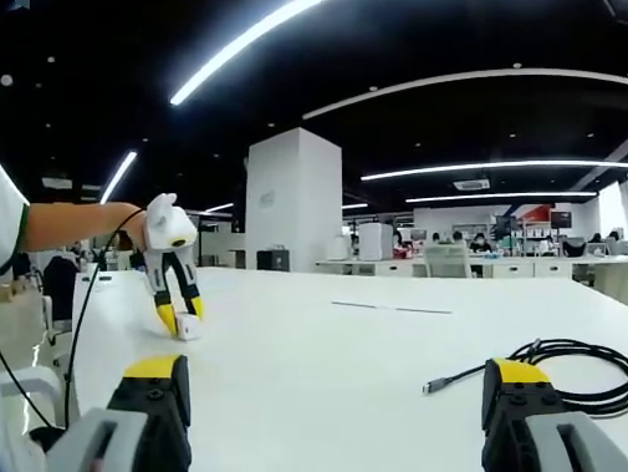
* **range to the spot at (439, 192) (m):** 5.16
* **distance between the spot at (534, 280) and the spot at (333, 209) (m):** 3.35
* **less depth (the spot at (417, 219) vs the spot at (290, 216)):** spot at (290, 216)
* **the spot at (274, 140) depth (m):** 3.77
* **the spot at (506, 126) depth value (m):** 2.96
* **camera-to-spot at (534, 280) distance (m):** 0.76
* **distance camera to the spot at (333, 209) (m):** 4.02
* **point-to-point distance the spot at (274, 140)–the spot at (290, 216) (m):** 1.25
